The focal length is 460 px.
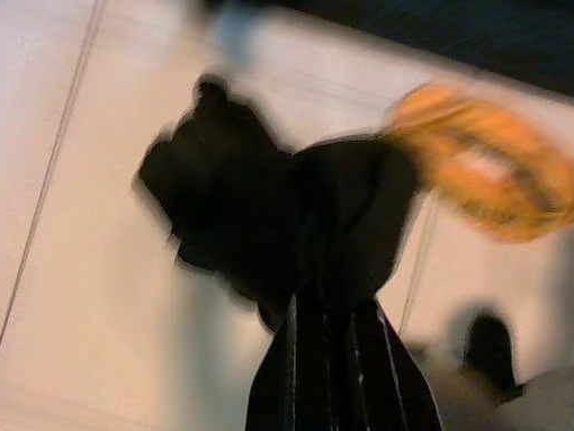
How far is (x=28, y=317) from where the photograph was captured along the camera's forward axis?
0.65m

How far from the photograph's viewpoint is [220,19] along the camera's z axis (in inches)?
27.57

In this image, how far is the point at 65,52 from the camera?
0.69 metres

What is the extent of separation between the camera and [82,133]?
0.68m

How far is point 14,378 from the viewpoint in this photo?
2.115 feet

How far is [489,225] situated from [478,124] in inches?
5.94

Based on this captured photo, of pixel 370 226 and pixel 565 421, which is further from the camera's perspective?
pixel 565 421

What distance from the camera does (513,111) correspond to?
67.8cm

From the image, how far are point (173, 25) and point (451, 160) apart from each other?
0.46 metres

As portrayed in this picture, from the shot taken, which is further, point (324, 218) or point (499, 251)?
point (499, 251)

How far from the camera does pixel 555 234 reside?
2.218ft

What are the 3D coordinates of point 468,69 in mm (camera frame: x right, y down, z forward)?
(274, -220, 687)

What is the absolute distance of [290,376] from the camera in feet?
0.25

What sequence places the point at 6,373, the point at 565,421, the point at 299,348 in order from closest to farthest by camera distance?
1. the point at 299,348
2. the point at 565,421
3. the point at 6,373

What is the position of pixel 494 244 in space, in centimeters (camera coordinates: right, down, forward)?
(31.2, 4.4, 67.4)

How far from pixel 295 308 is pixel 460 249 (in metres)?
0.65

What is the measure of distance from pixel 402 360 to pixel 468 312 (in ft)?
2.07

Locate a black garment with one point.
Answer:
[262, 213]
